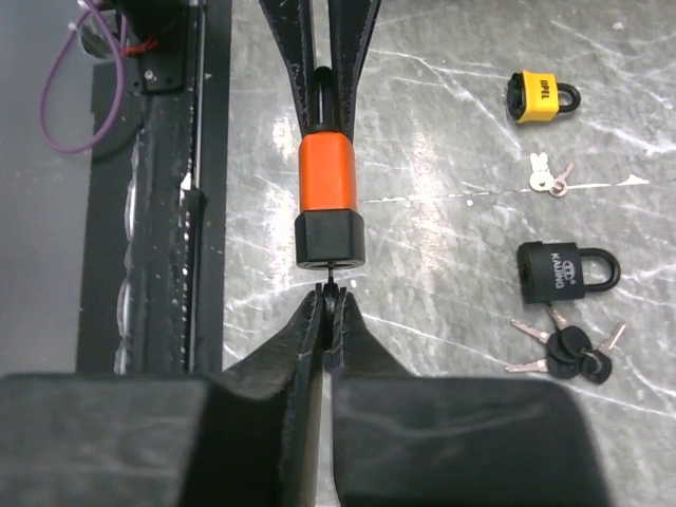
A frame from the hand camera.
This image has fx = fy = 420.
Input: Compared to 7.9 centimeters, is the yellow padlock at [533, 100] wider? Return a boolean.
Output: False
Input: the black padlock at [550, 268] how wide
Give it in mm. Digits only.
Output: 51
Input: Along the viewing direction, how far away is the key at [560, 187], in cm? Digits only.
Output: 41.0
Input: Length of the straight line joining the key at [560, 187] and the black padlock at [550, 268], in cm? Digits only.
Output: 9.3
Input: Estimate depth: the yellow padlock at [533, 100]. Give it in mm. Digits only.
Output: 405
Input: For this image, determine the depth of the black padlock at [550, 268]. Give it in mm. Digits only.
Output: 371
